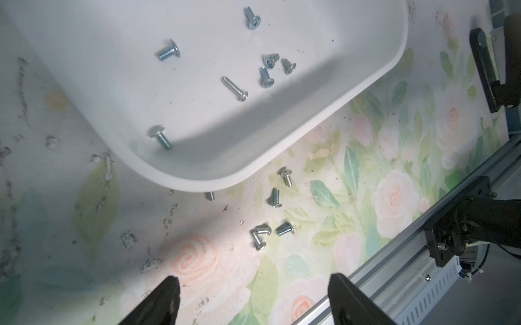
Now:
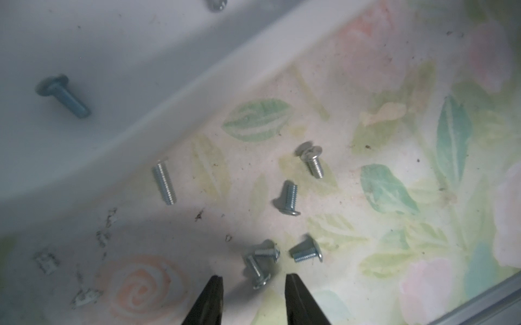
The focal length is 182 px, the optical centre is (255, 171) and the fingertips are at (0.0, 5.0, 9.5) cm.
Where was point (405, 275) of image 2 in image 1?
[336, 244]
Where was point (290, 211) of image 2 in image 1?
[276, 205]
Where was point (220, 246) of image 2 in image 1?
[236, 227]
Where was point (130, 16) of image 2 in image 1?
[198, 100]
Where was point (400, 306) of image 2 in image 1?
[335, 264]
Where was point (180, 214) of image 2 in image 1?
[215, 207]
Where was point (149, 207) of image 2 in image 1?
[196, 203]
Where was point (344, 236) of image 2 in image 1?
[303, 220]
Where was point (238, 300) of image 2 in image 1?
[246, 263]
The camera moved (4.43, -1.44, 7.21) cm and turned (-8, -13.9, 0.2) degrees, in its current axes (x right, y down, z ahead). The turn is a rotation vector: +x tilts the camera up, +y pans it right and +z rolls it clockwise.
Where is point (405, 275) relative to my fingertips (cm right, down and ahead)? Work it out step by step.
Match in image 1: (336, 244)
Lens distortion: small
With the camera's turn undone = (336, 244) rotated by (8, 13.9, -0.2) degrees = (391, 224)
Disparity in y = 224 - 275 = -51 px
Pixels from centre = 224 - 171 = 53 px
Depth = (focal length * move down - pixels from centre * move ahead) / disparity = (182 * (-1.44) - 53 * 7.21) / (-51) = (-262.08 - 382.13) / (-51) = -644.21 / (-51) = 12.6 cm
Right of the camera ~ 10.5 cm
Down from the camera ~ 6.7 cm
From the fingertips = (right, down, depth) - fingertips = (10.5, 6.7, 12.6) - (0.0, 5.0, 9.5) = (10.5, 1.7, 3.1) cm
Between the fingers? no
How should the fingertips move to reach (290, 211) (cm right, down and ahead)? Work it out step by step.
Match in image 1: (276, 205)
Lens distortion: small
With the camera's turn undone = (276, 205) rotated by (8, 13.9, -0.2) degrees = (322, 180)
Disparity in x = 322 - 290 = 32 px
Pixels from centre = 322 - 255 = 67 px
Depth = (focal length * move right - pixels from centre * move ahead) / disparity = (182 * 4.43 - 67 * 7.21) / 32 = (806.26 - 483.07) / 32 = 323.19 / 32 = 10.1 cm
Right of the camera = (x - centre x) * depth / focal length = (290 - 255) * 10.1 / 182 = 1.9 cm
Down from the camera = (y - centre y) * depth / focal length = (211 - 171) * 10.1 / 182 = 2.2 cm
From the fingertips = (right, down, depth) - fingertips = (1.9, 2.2, 10.1) - (0.0, 5.0, 9.5) = (1.9, -2.8, 0.6) cm
Between the fingers? no
